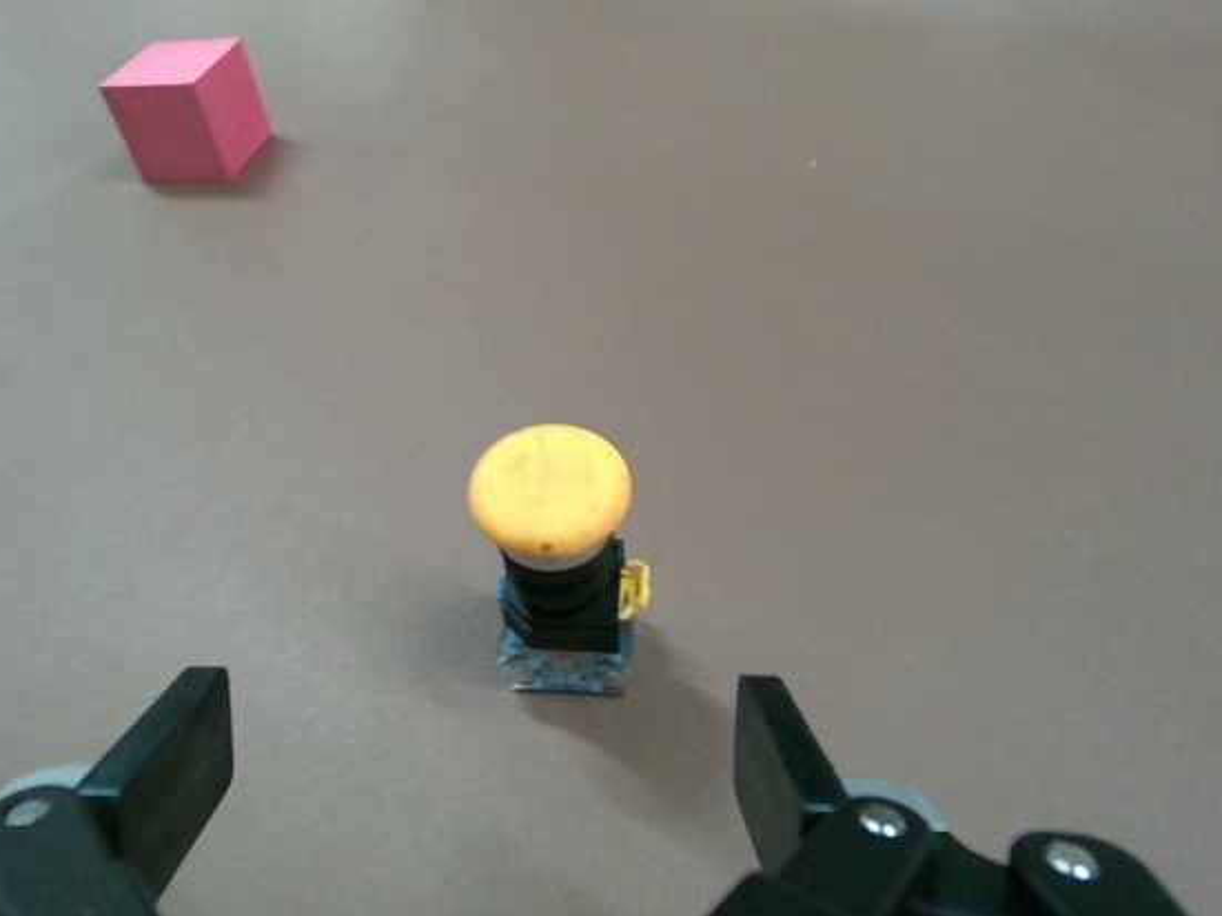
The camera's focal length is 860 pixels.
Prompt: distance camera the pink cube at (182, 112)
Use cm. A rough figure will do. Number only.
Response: 46

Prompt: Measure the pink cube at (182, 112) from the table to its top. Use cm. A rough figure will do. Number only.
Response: 6

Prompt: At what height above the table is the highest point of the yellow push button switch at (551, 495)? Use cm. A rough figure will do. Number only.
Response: 8

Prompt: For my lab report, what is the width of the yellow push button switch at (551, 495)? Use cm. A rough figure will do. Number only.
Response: 3

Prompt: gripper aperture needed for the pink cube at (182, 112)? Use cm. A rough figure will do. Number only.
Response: 8

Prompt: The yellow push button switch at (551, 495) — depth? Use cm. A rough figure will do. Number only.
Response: 19

